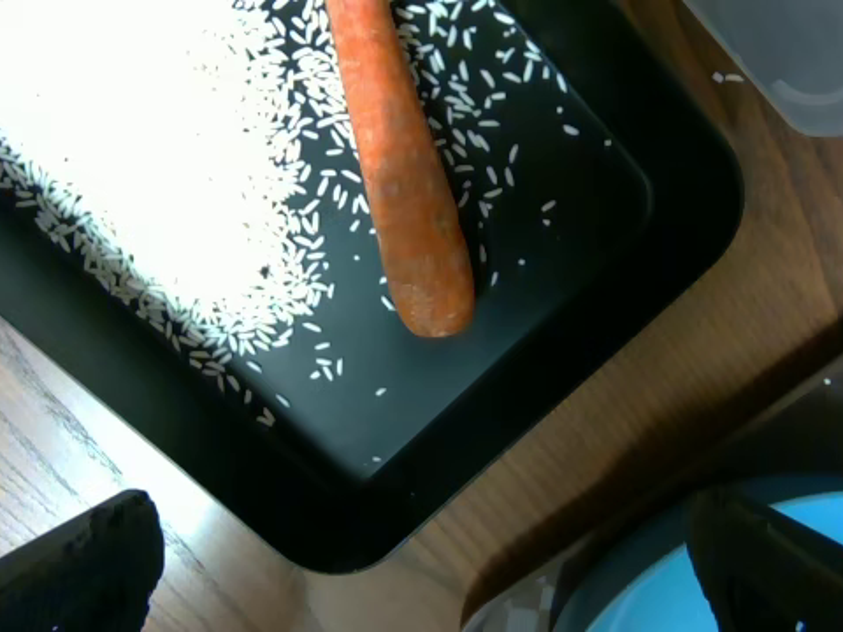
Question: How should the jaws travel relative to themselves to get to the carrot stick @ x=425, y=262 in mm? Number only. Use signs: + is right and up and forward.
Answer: 2, 8, 100

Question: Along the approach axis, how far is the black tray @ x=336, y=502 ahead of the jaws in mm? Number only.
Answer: 95

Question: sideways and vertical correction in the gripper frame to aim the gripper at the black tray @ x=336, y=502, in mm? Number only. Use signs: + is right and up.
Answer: -32, -88

